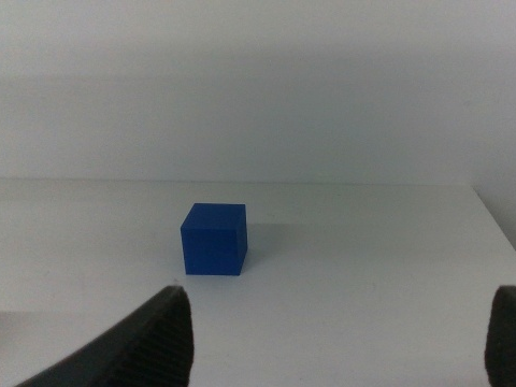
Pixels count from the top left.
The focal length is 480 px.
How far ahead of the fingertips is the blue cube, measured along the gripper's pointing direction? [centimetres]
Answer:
29.6
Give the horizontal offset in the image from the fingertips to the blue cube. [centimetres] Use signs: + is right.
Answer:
-9.8
